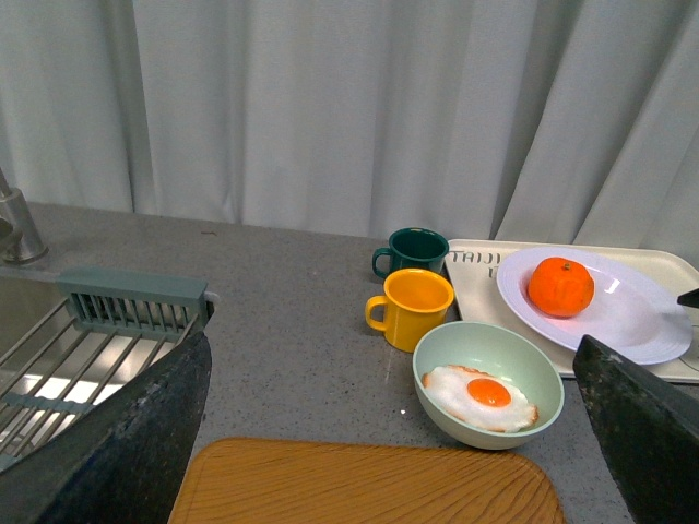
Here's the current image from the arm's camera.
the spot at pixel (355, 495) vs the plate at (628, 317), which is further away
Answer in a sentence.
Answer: Between the spot at pixel (355, 495) and the plate at (628, 317), the greater distance from the camera belongs to the plate at (628, 317).
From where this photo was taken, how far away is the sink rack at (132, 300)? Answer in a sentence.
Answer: From where the picture was taken, the sink rack at (132, 300) is about 0.570 m away.
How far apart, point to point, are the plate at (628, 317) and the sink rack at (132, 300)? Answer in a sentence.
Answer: The sink rack at (132, 300) lies at a distance from the plate at (628, 317) of about 0.652 m.
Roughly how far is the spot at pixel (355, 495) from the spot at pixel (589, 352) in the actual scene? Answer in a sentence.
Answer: The straight-line distance between the spot at pixel (355, 495) and the spot at pixel (589, 352) is 0.292 m.
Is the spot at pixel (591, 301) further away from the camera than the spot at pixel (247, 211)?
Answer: No
